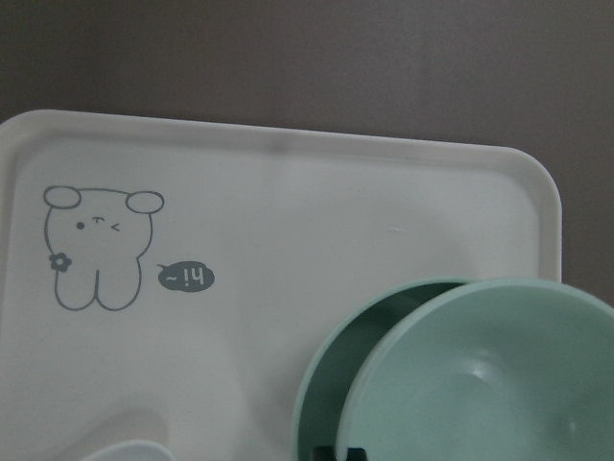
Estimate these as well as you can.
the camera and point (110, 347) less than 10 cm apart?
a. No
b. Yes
a.
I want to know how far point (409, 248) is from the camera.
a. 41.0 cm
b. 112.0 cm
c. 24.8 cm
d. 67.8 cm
c.
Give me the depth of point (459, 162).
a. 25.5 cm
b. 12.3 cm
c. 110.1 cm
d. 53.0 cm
a.
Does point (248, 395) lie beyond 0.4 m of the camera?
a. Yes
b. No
b.
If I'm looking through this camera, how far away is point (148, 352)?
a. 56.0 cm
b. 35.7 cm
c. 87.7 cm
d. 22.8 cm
d.
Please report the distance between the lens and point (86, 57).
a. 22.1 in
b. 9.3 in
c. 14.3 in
b.
